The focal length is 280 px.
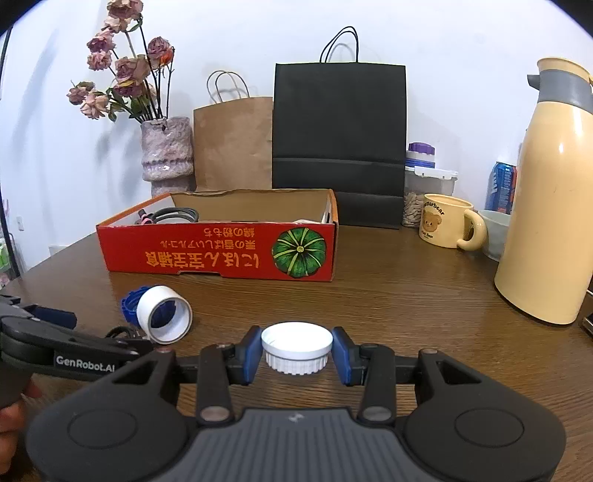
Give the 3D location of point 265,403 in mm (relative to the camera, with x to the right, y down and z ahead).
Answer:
(-21, 88, 164)

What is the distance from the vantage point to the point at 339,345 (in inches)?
4.60

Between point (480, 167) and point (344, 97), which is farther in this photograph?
point (480, 167)

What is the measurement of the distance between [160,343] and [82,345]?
0.303 ft

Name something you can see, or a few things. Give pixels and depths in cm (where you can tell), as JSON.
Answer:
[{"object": "black bag", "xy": [339, 145], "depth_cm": 46.5}, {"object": "bowl", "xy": [495, 234], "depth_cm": 35.0}, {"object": "white ribbed cap", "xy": [297, 347], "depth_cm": 12.1}, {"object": "cream thermos", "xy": [552, 230]}, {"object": "brown bag", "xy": [234, 145], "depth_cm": 54.4}, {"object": "tape roll", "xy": [165, 315], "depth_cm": 22.0}]

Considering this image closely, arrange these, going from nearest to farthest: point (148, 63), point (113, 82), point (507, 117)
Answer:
point (148, 63) < point (507, 117) < point (113, 82)

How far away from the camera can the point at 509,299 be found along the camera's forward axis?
25.6cm

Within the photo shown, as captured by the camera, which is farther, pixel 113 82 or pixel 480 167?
pixel 113 82

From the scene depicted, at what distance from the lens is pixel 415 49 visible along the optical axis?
428 millimetres

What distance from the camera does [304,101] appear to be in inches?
17.57

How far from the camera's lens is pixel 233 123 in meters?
0.530

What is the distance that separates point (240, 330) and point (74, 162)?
1010mm

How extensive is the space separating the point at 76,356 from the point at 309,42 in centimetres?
67.9

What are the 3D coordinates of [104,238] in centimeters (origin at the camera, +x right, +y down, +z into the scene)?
(-26.5, -4.0, 31.0)

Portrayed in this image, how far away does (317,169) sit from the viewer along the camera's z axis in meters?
0.492

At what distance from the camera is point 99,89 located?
0.578m

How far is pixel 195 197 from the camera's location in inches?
19.88

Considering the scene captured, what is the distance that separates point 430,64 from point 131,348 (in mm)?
711
